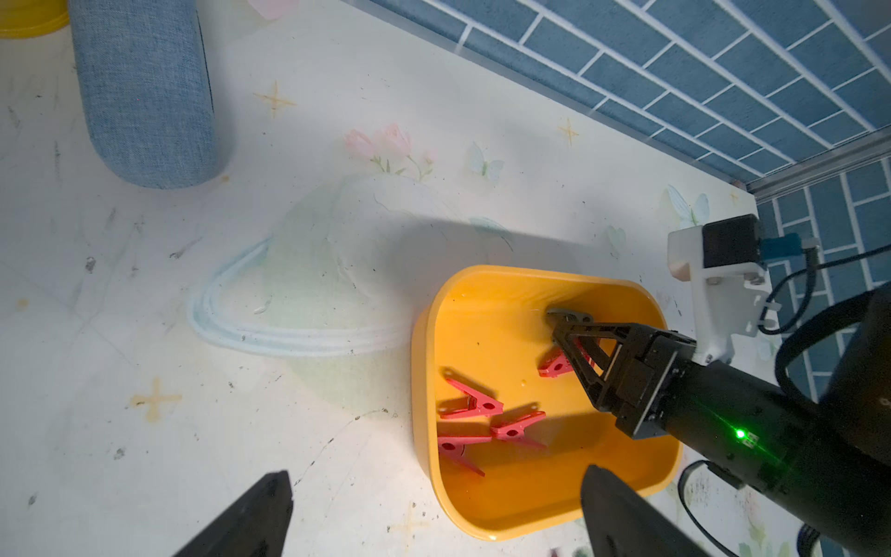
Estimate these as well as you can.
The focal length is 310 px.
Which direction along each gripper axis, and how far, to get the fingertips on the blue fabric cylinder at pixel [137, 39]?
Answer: left by 6.9 in, up by 5.2 in and forward by 6.5 in
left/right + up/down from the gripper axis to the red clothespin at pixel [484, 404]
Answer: right by 1.6 in and down by 4.3 in
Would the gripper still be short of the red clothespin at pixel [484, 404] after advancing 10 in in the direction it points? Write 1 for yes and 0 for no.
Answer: 0
